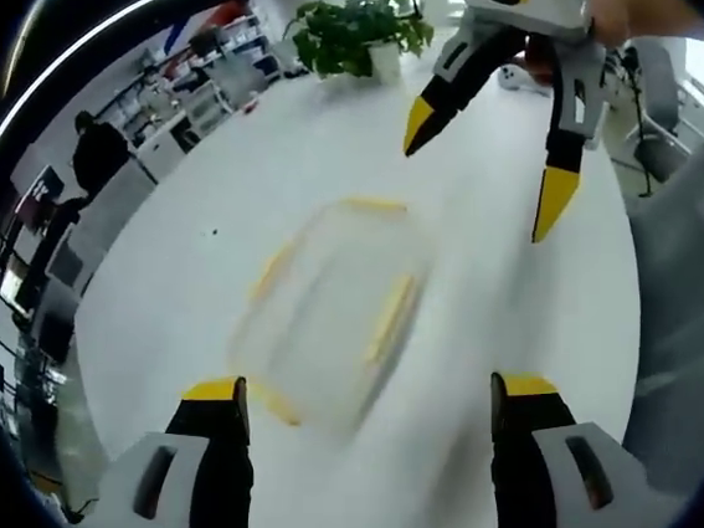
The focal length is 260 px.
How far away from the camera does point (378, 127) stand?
0.436m

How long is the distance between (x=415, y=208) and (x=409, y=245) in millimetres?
55

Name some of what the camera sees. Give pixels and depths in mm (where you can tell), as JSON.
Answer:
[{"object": "grey chair", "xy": [692, 317]}, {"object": "potted green plant", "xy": [356, 34], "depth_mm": 436}, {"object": "clear plastic food container", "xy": [332, 311]}, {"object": "white round table", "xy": [189, 255], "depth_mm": 391}]

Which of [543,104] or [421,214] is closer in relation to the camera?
[421,214]

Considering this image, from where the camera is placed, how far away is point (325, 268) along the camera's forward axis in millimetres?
287

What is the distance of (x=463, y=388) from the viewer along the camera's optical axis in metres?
0.181

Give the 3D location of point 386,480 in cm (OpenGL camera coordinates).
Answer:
(2.4, -17.2, -15.6)

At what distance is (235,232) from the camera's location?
0.378 meters

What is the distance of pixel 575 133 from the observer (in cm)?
9.2

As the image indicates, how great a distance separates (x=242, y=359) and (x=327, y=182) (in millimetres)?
267

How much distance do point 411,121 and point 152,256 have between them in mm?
553

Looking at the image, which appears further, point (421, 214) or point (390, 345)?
point (421, 214)

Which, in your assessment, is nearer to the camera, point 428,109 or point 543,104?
point 428,109

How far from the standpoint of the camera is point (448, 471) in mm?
146

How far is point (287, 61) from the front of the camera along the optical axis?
94.5 cm

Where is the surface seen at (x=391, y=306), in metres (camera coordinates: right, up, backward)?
(0.036, -0.039, -0.239)

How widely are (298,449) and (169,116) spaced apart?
4137 mm

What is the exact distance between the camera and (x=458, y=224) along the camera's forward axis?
10.56 inches
